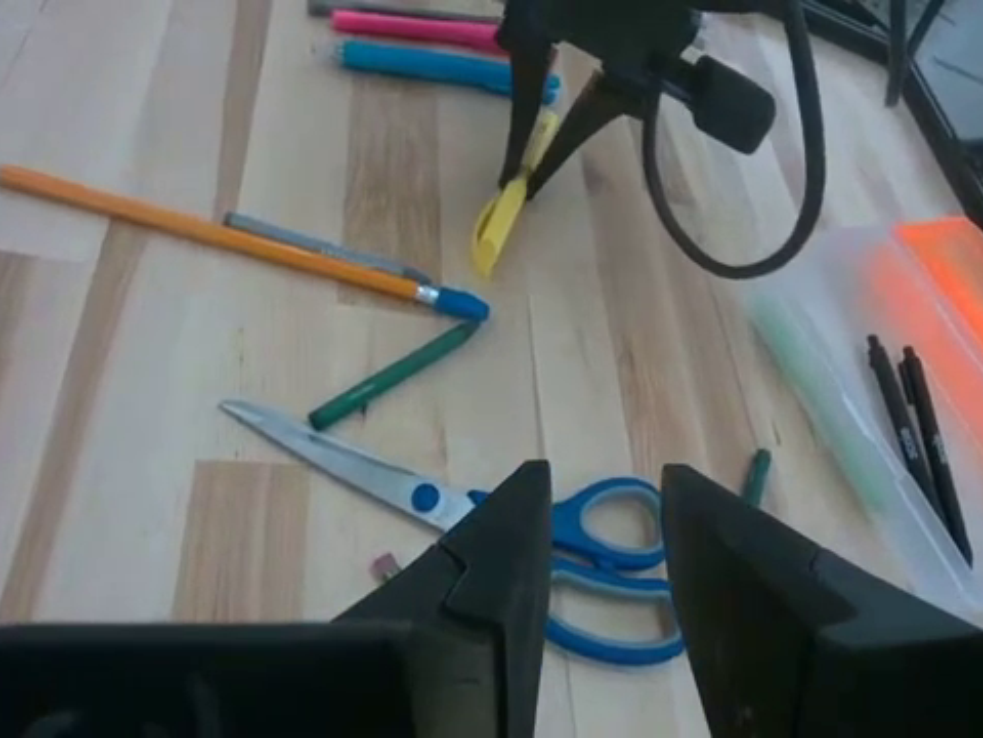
Prompt: Quick one: lateral offset from the jaws to the scissors at (x=426, y=497)?
Response: 2.2in to the left

Prompt: up/down in my cam frame to face the scissors at (x=426, y=497)
Response: down

Prompt: From the tips of the fingers, how far forward along the approach axis is the scissors at (x=426, y=497)?
Response: 4.8in

